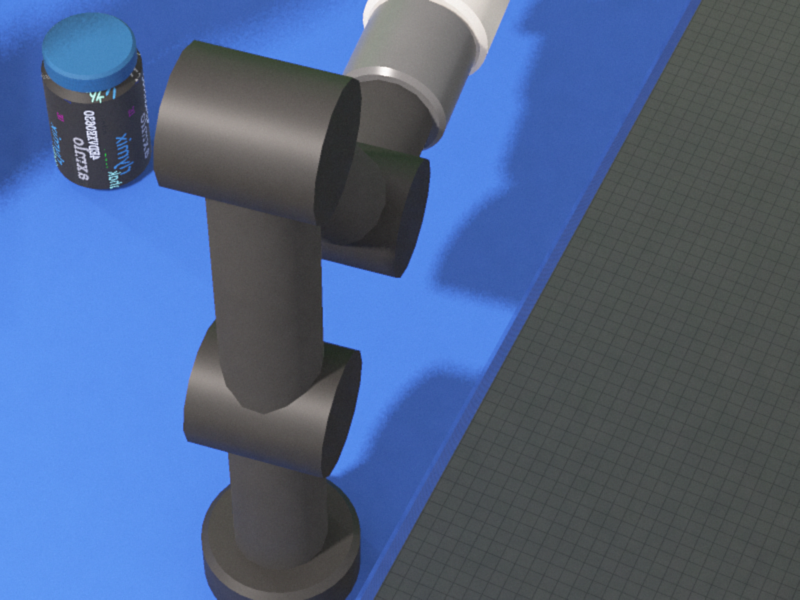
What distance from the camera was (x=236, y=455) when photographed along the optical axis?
1.159 meters

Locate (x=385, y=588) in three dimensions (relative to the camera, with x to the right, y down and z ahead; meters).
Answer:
(-0.013, 0.267, 2.103)

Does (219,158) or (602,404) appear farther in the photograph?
(602,404)

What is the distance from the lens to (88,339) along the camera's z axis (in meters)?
1.368

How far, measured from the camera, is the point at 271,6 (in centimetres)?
154.3

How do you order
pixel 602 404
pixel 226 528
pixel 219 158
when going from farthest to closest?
1. pixel 602 404
2. pixel 226 528
3. pixel 219 158

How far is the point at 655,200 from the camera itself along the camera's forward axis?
2.398m

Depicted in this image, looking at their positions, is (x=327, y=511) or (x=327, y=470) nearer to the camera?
(x=327, y=470)

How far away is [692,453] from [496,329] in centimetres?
86.4

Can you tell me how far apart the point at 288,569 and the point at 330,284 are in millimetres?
228

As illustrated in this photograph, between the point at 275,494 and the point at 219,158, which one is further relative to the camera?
the point at 275,494

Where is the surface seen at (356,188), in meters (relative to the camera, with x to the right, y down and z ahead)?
(-0.021, -0.054, 1.100)

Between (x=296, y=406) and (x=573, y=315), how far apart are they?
1.214m

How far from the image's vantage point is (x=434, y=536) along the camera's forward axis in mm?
2139

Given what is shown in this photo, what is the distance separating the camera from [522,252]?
4.639 ft

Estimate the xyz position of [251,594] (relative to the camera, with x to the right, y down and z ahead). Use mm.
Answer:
(-80, 159, 1223)

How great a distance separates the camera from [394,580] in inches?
83.02

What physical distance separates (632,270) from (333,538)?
3.746 ft

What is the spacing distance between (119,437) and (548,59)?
405 millimetres

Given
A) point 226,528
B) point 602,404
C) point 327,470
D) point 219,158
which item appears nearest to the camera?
point 219,158

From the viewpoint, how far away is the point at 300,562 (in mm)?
1230

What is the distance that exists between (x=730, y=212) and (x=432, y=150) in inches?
38.59

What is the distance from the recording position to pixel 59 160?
143.1 centimetres
